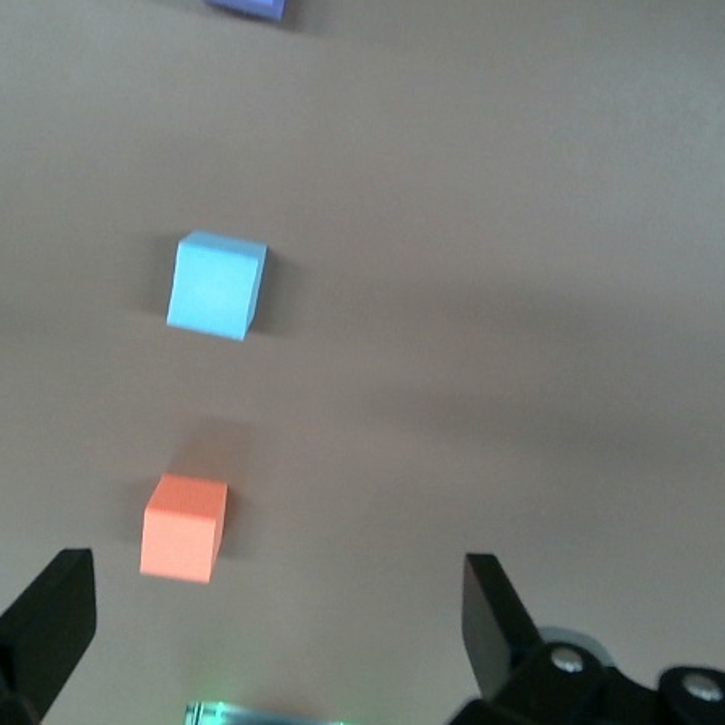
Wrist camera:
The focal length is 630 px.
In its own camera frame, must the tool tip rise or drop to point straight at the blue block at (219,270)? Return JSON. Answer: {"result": "up"}
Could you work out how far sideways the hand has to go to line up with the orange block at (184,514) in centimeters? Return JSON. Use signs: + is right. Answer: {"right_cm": -11}
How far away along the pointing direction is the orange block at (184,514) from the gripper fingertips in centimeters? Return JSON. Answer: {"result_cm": 35}
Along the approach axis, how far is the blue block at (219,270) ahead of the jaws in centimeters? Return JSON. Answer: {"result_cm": 30}
